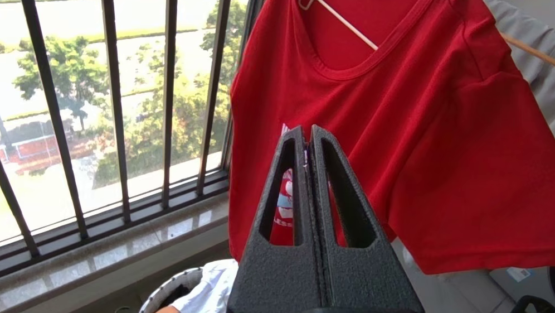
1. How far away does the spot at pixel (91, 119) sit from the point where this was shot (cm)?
Approximately 99.2 centimetres.
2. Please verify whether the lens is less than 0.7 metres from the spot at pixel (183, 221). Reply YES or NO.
NO.
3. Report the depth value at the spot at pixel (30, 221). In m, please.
Approximately 1.096 metres.
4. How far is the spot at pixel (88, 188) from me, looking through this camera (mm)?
Approximately 1142 millimetres.
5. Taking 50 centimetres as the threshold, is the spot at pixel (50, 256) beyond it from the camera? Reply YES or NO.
YES.
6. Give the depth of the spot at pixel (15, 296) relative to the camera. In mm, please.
Approximately 1091 millimetres.
